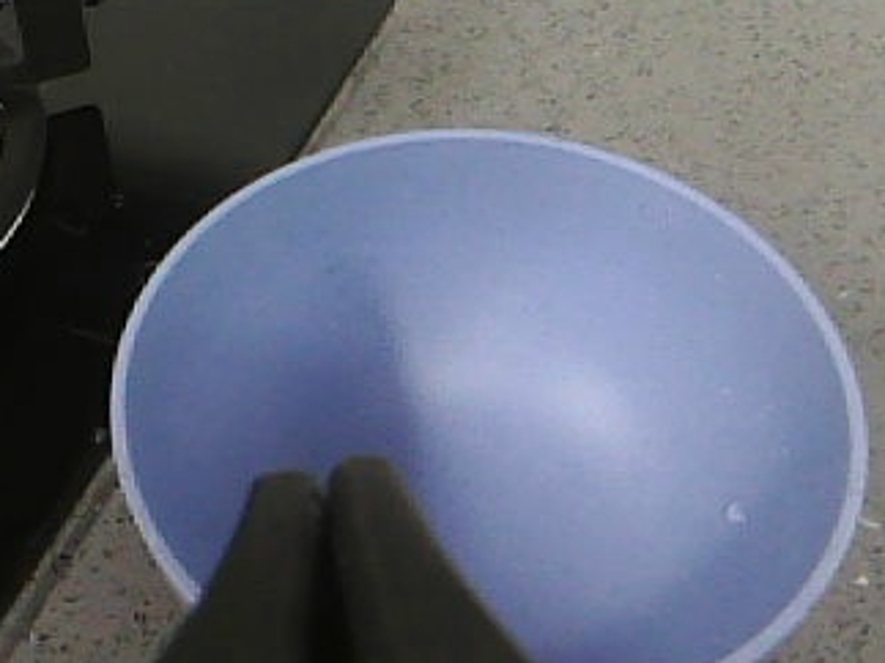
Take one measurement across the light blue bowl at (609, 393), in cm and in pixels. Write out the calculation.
True size ≈ 14.7 cm
Opposite edges: (147, 290), (853, 530)
Apparent size = √((853 − 147)² + (530 − 290)²) = 746 px
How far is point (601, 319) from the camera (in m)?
0.33
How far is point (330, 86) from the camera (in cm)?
44.4
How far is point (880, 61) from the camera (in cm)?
45.1
